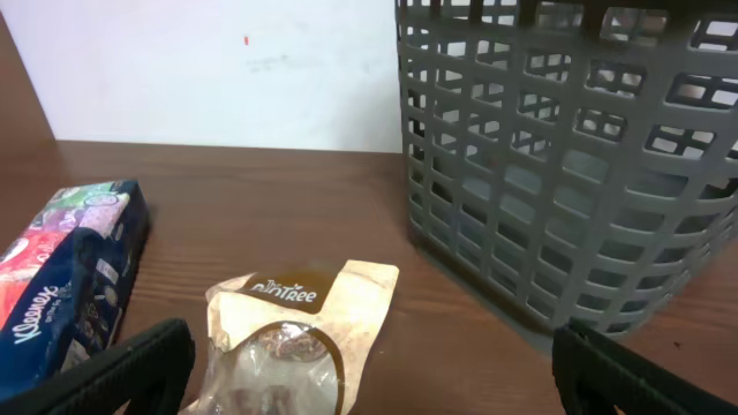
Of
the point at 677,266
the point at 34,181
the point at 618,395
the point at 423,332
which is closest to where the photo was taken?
the point at 618,395

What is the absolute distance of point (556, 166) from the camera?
0.214 metres

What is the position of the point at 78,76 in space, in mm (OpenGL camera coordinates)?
(-464, 208, -586)

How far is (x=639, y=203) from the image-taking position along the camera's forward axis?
18.9cm

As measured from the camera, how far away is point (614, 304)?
0.241m

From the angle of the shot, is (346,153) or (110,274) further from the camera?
(346,153)

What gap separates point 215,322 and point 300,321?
0.058 metres

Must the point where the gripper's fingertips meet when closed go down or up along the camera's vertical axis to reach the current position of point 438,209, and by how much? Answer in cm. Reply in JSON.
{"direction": "up", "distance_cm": 3.3}

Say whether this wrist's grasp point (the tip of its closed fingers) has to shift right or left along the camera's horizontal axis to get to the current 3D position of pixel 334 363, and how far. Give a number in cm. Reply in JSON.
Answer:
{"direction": "left", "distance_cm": 2.4}

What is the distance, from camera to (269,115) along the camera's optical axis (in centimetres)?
60.4

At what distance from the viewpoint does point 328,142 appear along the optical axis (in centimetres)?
62.4

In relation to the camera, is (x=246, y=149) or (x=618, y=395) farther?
(x=246, y=149)

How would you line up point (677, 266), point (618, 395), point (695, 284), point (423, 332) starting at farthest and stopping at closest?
point (695, 284)
point (423, 332)
point (677, 266)
point (618, 395)

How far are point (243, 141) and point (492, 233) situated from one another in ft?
1.585

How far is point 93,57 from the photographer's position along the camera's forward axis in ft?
1.867

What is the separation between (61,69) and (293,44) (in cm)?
37.5

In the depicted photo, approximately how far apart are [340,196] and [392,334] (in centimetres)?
23.1

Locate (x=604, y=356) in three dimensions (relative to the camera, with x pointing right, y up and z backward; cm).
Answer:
(4.7, -3.0, -7.4)

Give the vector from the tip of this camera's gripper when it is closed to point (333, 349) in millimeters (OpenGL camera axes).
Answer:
(-25, -64, -162)

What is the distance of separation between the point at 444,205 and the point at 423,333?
10.7cm

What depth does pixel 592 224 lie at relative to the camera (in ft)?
0.697

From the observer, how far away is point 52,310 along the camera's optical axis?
0.790 ft

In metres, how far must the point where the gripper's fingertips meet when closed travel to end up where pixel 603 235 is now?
0.177

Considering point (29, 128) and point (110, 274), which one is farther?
point (29, 128)

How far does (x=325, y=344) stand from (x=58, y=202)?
30.5 cm

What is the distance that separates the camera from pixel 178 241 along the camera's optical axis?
0.402 m

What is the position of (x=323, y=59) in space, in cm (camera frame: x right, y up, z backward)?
(-7.2, 22.1, -55.5)
